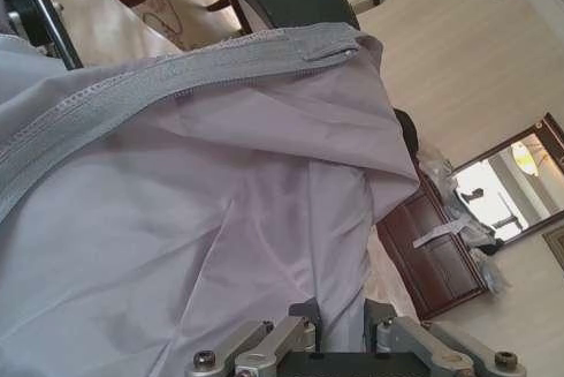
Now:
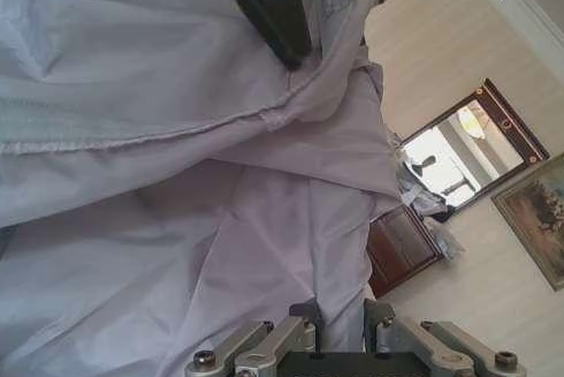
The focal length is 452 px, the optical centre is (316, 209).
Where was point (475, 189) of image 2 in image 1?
[523, 227]
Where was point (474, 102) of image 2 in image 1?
[532, 136]
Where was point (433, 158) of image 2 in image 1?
[481, 191]
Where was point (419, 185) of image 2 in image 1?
[468, 214]
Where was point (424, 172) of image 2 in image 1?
[471, 204]
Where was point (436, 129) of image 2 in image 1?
[487, 163]
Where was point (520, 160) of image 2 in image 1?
out of view
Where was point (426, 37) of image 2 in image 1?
[487, 67]
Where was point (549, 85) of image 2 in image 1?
out of view
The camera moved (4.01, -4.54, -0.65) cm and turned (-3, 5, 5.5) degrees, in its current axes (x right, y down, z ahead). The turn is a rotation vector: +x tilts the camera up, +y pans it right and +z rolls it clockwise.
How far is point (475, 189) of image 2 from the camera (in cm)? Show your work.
Match in image 1: (523, 227)
Lens distortion: small
With the camera's turn undone = (523, 227) rotated by (3, -5, -5.5) degrees = (477, 186)
Parallax in y = 186 - 189 = -3 px, too small to triangulate
Estimated depth ≈ 343.2 cm
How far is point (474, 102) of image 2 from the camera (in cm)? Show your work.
Match in image 1: (532, 136)
Lens distortion: small
With the camera's turn undone = (532, 136) rotated by (3, -5, -5.5) degrees = (479, 97)
Parallax in x = 479 - 474 = 5 px, too small to triangulate
Estimated depth ≈ 349.4 cm
